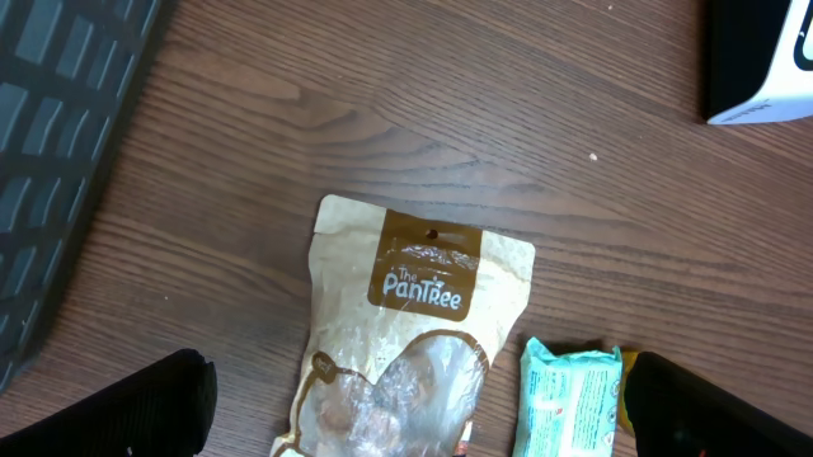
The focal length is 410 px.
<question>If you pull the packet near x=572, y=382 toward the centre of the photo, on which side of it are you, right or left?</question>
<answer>left</answer>
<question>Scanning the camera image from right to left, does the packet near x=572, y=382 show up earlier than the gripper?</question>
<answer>yes</answer>
